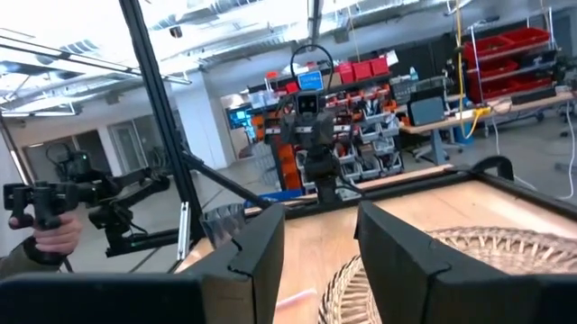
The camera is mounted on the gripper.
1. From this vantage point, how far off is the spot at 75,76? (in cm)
It's about 482.8cm away.
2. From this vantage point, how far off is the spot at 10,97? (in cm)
It's about 460.5cm away.
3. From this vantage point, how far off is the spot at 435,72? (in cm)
It's about 446.2cm away.
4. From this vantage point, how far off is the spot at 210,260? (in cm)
It's about 6.3cm away.
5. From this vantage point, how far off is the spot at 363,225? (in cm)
It's about 9.7cm away.
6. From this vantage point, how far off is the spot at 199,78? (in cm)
It's about 518.9cm away.
